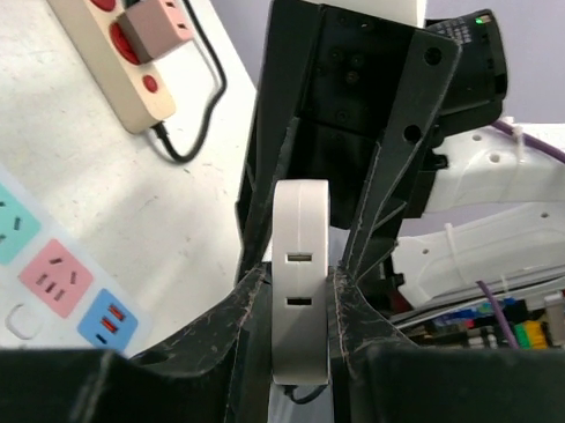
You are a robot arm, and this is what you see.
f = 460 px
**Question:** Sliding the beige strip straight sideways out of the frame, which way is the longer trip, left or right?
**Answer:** right

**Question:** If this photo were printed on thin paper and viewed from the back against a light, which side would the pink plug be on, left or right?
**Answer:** right

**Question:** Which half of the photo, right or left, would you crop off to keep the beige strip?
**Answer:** right

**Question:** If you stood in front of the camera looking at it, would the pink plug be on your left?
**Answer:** no

